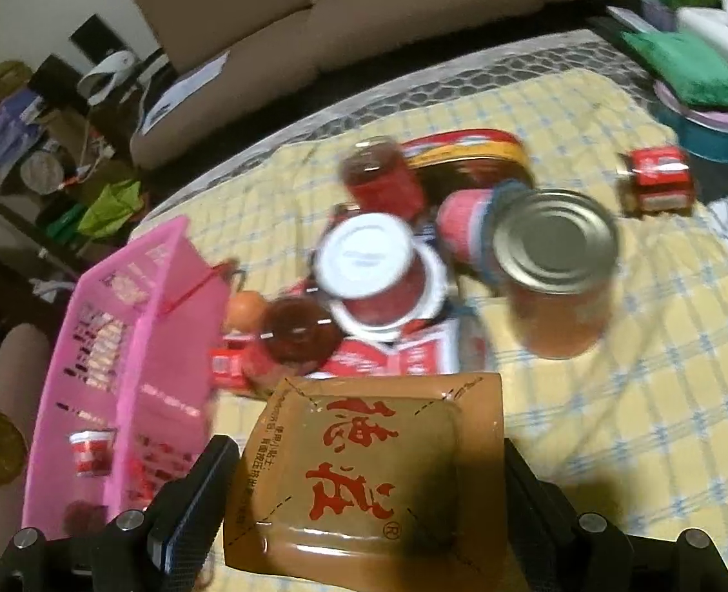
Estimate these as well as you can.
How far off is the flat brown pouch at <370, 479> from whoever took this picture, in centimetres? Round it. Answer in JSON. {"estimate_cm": 9}
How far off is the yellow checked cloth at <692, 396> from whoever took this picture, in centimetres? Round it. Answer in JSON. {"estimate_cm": 18}
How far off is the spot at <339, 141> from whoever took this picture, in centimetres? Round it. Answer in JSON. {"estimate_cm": 46}
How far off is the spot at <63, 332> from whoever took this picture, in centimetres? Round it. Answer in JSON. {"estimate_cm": 35}
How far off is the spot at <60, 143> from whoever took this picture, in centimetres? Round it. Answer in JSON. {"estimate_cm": 123}
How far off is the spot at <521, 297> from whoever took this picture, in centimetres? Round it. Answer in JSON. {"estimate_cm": 20}
